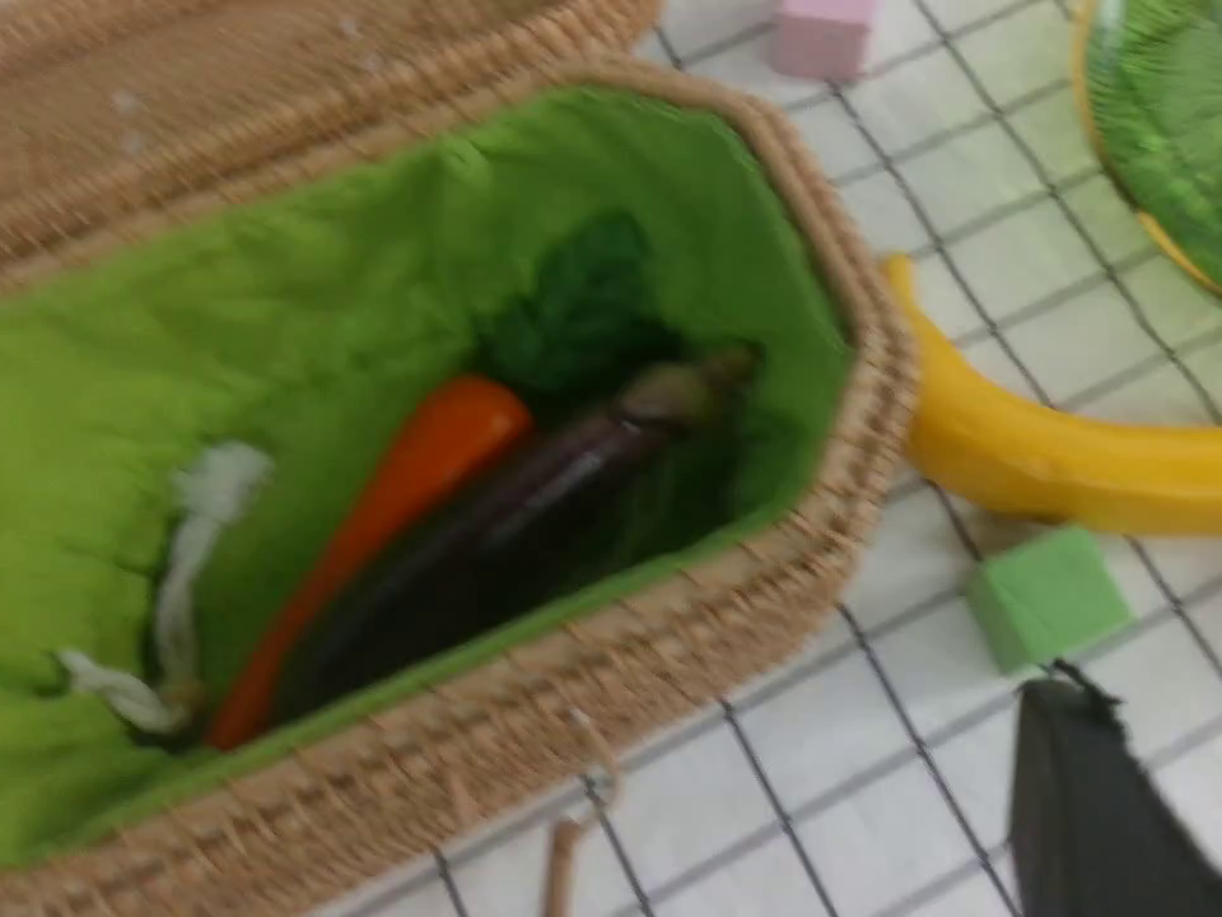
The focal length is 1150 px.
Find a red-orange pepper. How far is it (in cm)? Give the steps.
Location: (416, 464)
Opposite edges: (251, 662), (503, 386)
Apparent size = √((503 - 251)² + (662 - 386)²) = 374 px
Actual size ≈ 10.6 cm
Distance = focal length × actual size / apparent size = 1150 × 10.6 / 374 = 32.6 cm
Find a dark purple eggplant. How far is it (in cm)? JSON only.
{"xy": [505, 549], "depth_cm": 31.2}
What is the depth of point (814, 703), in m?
0.36
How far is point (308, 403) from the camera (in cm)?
33.4
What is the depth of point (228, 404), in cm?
32.3
